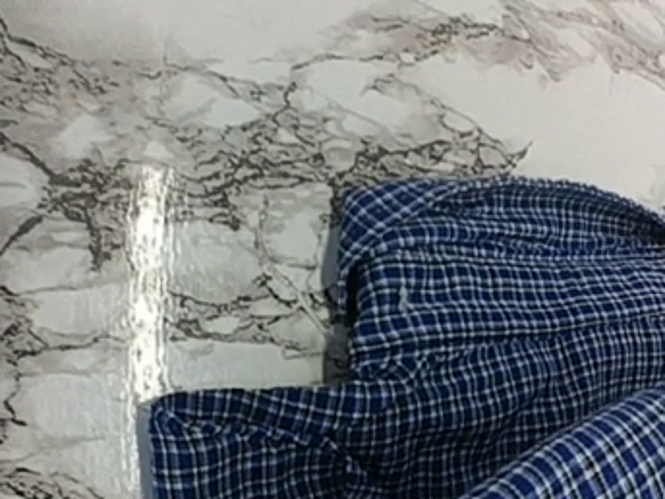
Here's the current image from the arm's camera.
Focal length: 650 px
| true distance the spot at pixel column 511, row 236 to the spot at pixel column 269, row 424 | 10.6 centimetres. |
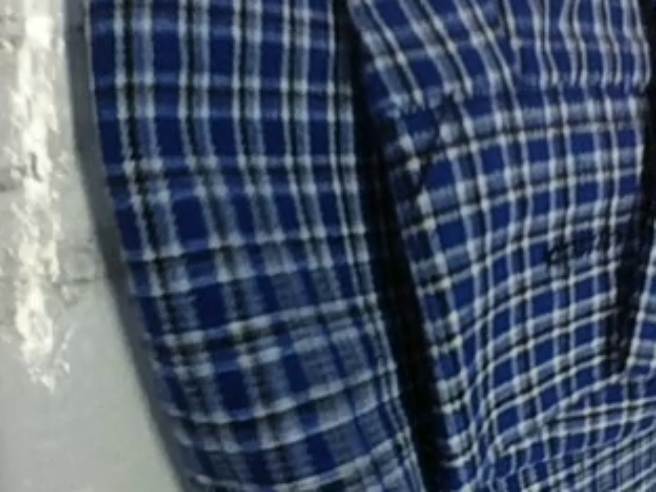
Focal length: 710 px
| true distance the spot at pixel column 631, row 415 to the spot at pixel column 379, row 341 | 5.6 centimetres. |
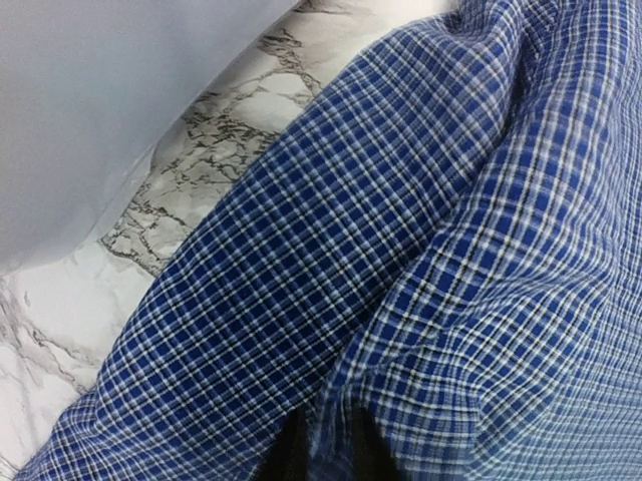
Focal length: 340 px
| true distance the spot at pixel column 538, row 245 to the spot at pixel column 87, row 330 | 17.7 centimetres. |
